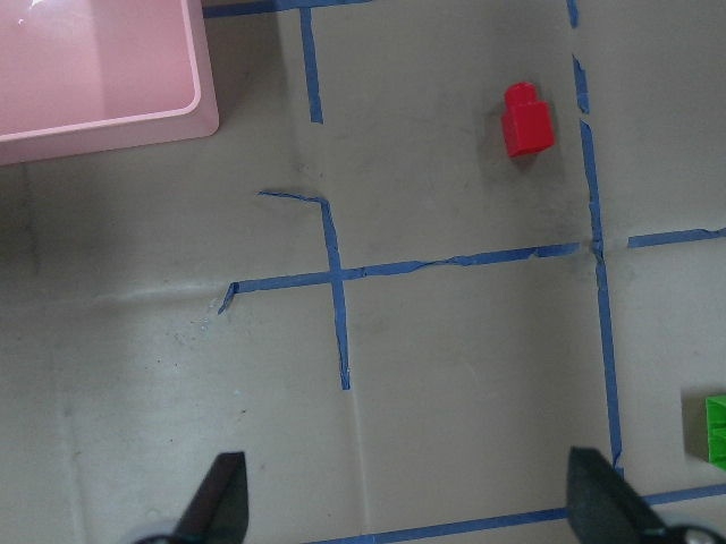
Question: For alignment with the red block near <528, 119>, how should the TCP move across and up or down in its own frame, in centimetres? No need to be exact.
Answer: 12 cm right and 15 cm up

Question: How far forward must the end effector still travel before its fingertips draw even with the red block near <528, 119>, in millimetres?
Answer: 297 mm

